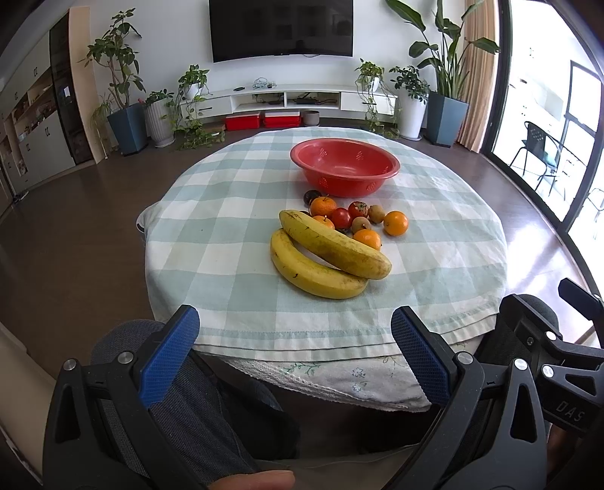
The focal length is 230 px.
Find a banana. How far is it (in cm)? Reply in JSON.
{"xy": [351, 256], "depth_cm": 25.1}
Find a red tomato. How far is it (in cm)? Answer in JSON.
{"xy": [340, 218], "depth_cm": 32.8}
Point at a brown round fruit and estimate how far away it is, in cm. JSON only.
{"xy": [359, 223], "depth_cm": 32.2}
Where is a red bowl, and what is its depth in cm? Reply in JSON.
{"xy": [340, 167], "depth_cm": 48.0}
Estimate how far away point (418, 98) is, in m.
1.623
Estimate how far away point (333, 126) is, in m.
2.043
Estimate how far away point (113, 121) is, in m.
1.633
